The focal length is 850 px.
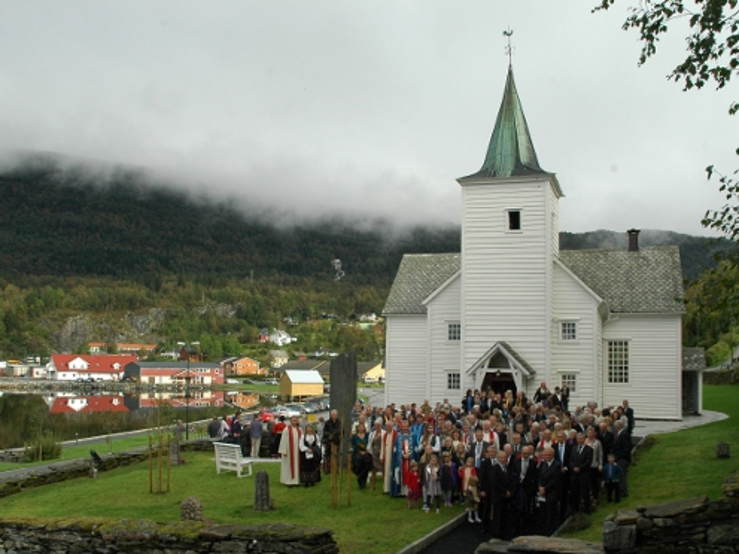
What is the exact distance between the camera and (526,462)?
51.8 ft

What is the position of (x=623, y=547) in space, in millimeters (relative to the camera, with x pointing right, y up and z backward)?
(3032, -3227, -10131)

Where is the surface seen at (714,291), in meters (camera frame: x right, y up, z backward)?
(5.43, -0.22, -13.35)

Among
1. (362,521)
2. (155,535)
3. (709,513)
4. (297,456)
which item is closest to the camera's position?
(709,513)

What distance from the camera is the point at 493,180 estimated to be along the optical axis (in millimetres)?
33704

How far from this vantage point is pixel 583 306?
33520 millimetres

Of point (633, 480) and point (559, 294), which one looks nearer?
point (633, 480)

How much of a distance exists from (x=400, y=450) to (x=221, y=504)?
4095mm

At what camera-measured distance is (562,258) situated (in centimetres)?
3777

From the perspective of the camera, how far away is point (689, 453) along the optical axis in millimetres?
22098

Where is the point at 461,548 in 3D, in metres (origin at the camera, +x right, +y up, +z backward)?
(1.55, -4.61, -14.44)

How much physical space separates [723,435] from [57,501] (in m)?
18.5

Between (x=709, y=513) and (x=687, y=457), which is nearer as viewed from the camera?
(x=709, y=513)

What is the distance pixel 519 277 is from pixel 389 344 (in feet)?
27.5

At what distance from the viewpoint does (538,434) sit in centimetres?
1822

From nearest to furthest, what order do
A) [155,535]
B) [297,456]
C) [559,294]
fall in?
[155,535] < [297,456] < [559,294]

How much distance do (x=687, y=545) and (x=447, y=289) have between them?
25.8 meters

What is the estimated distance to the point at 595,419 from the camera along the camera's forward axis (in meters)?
19.0

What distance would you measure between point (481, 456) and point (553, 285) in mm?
17519

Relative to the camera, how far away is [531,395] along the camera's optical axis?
3246 cm

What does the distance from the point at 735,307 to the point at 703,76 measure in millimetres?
3796

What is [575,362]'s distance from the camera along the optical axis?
33214 mm

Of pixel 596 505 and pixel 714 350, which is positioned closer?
pixel 596 505
